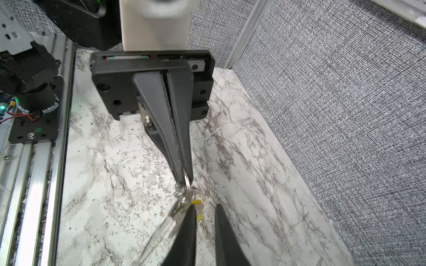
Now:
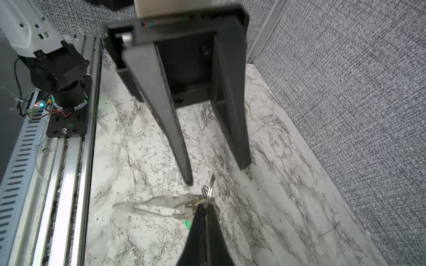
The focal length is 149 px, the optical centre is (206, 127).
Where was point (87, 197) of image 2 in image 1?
[58, 206]
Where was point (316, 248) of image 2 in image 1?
[287, 239]
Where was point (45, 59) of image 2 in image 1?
[12, 60]
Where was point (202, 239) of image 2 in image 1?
on the gripper
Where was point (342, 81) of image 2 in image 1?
[308, 88]
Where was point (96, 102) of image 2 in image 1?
[68, 105]
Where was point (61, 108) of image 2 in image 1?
[27, 112]
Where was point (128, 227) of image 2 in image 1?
[105, 234]
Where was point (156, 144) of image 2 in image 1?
[135, 148]
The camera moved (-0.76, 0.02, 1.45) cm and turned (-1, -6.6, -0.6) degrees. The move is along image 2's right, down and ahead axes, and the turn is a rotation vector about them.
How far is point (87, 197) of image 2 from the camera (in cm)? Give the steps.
In image 1: (58, 206)
Lens distortion: small, but non-square pixels can throw off triangulation
Estimated depth: about 30.9 cm
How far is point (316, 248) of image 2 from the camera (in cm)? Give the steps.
In image 1: (287, 239)
Lens distortion: small, but non-square pixels can throw off triangulation
Estimated depth: about 37.8 cm
